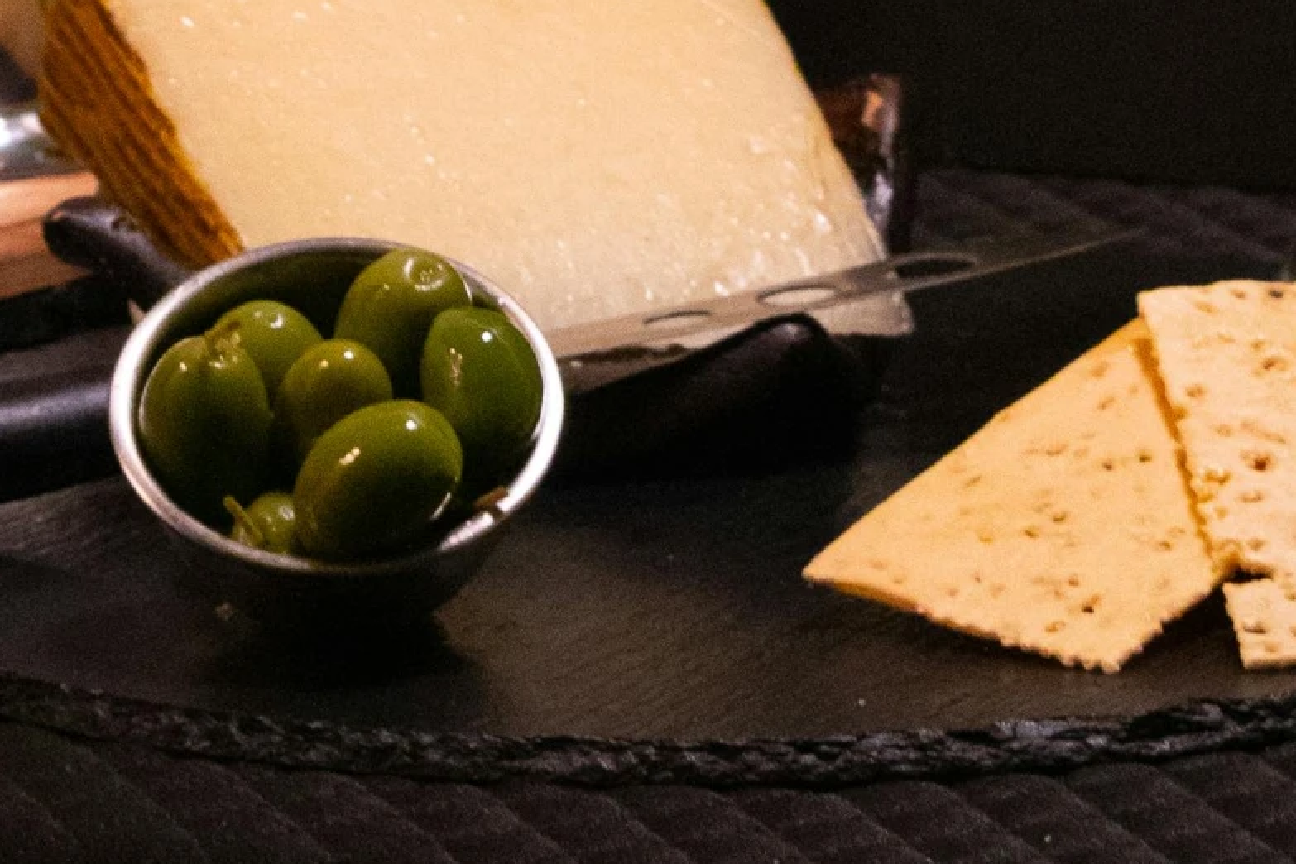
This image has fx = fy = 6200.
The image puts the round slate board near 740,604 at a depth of 33.8 inches.
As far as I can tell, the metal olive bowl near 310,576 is 32.7 inches from the camera.
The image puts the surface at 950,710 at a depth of 32.3 inches.
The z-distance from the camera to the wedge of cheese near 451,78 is 38.7 inches.
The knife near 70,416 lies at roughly 34.9 inches from the camera.
